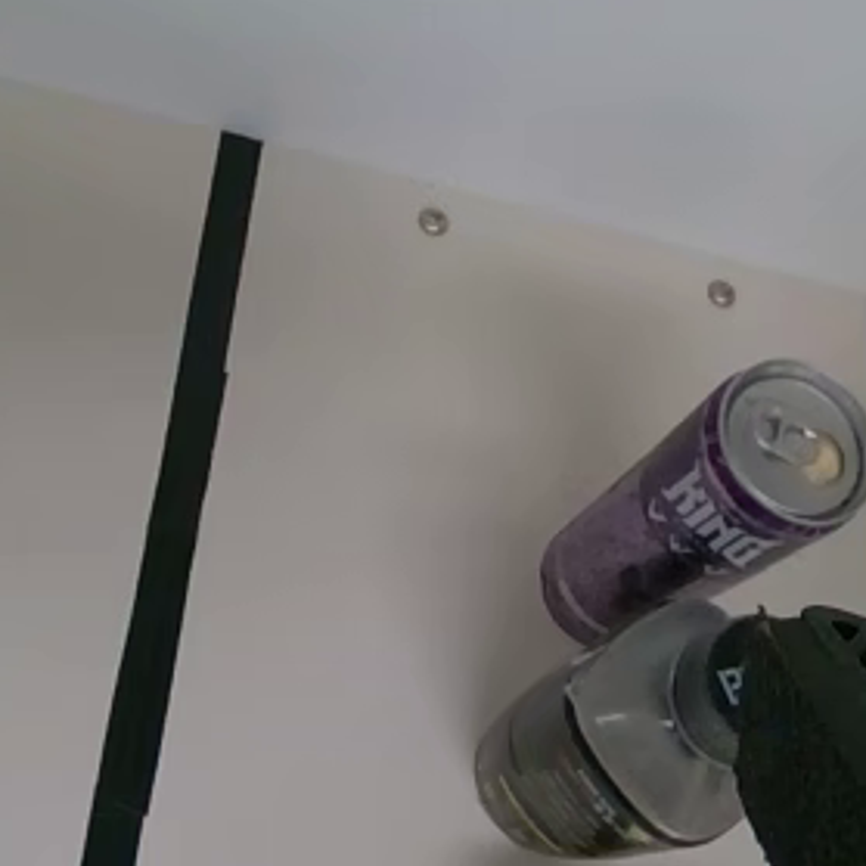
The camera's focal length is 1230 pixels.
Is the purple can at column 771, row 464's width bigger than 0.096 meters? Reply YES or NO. NO
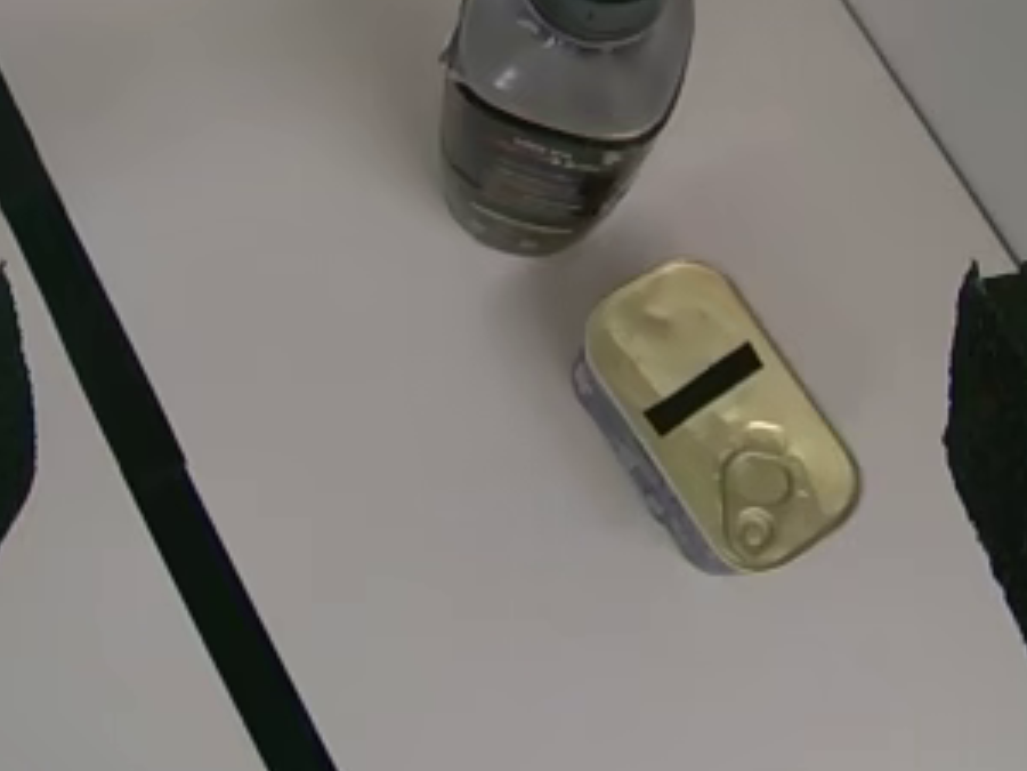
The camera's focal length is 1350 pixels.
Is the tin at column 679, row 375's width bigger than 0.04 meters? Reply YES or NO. YES
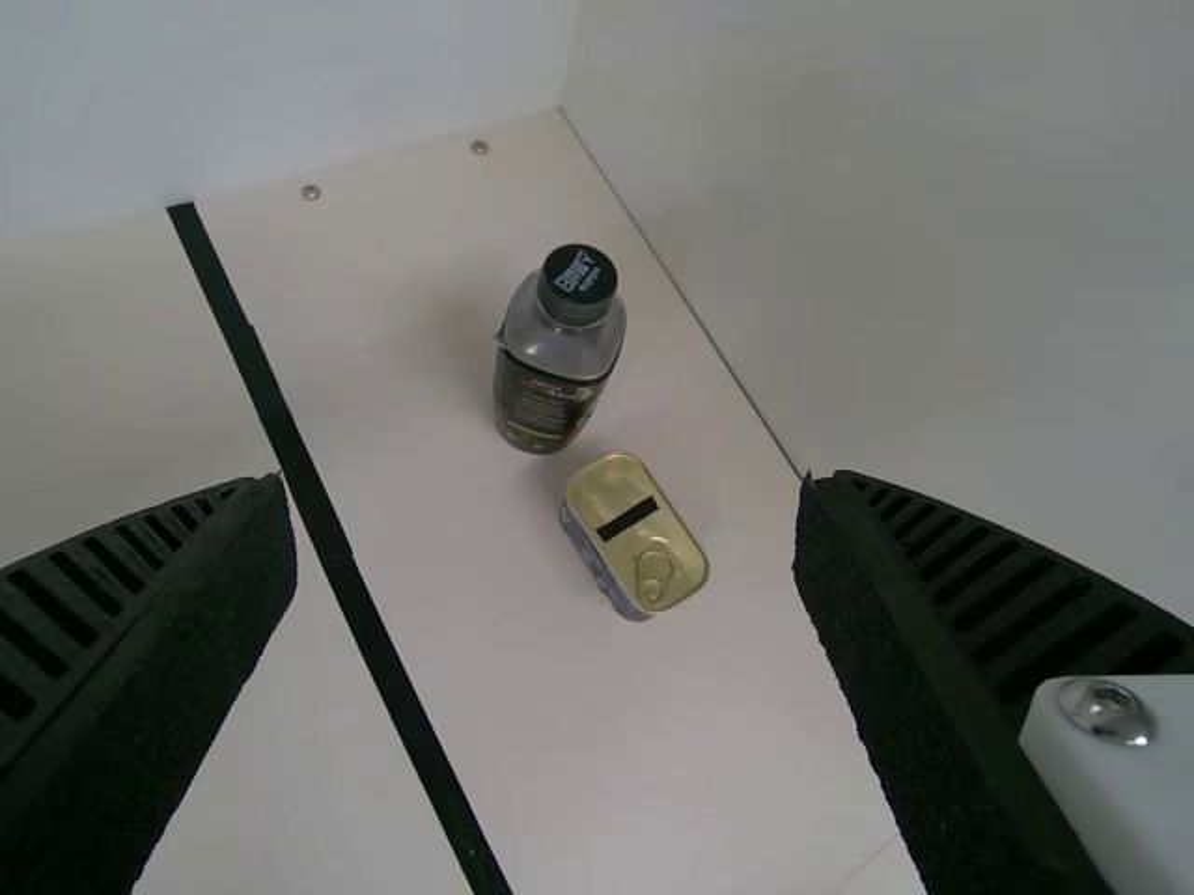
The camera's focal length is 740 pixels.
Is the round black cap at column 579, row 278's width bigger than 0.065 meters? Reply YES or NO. NO
